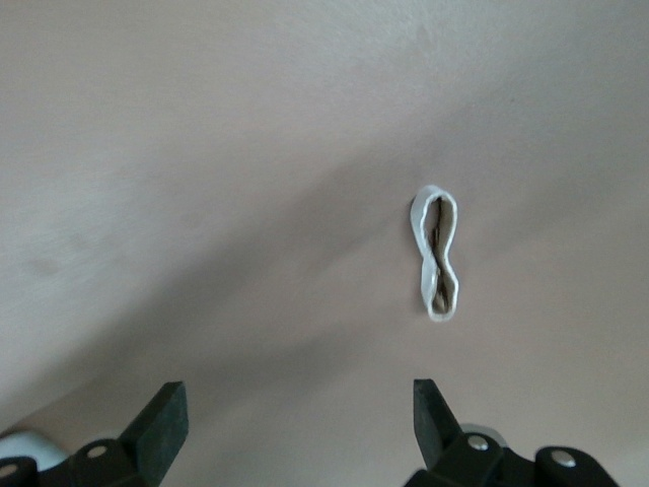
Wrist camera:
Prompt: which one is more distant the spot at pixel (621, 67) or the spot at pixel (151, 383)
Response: The spot at pixel (151, 383)

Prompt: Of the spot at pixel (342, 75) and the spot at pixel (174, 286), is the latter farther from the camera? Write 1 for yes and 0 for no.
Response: 1

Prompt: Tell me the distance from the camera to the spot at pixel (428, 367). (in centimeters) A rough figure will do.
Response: 25 cm

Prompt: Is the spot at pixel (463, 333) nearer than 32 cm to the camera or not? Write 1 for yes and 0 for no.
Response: 1

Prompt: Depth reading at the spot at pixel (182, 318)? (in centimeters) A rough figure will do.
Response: 23 cm

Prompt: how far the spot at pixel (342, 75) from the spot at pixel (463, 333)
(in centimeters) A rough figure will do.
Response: 17 cm

